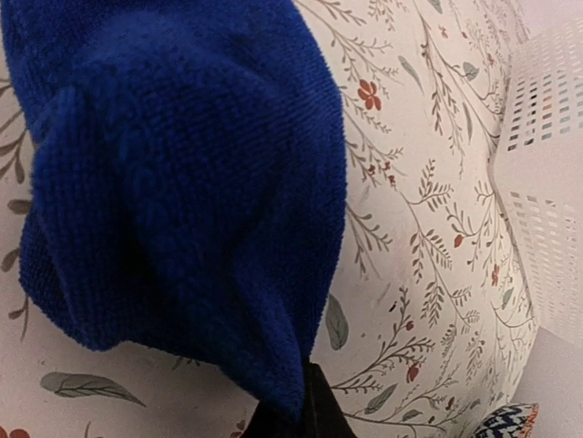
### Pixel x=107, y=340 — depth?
That's 6.2 centimeters.

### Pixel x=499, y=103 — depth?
That's 21.2 centimeters.

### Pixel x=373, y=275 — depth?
That's 12.5 centimeters.

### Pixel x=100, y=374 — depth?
That's 6.9 centimeters.

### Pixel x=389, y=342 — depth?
That's 13.4 centimeters.

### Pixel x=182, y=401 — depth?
That's 8.2 centimeters.

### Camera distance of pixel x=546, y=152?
I'd estimate 14.1 centimeters.

